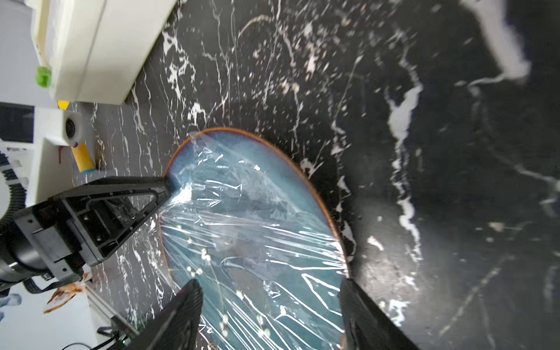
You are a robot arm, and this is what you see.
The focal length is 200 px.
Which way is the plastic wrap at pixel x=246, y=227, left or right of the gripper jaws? Left.
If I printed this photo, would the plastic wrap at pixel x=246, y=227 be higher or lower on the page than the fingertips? Higher.
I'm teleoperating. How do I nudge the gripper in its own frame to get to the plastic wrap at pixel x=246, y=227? Left by 2.4 centimeters; down by 2.7 centimeters; forward by 7.4 centimeters.
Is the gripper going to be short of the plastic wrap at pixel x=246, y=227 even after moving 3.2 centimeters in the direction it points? Yes.
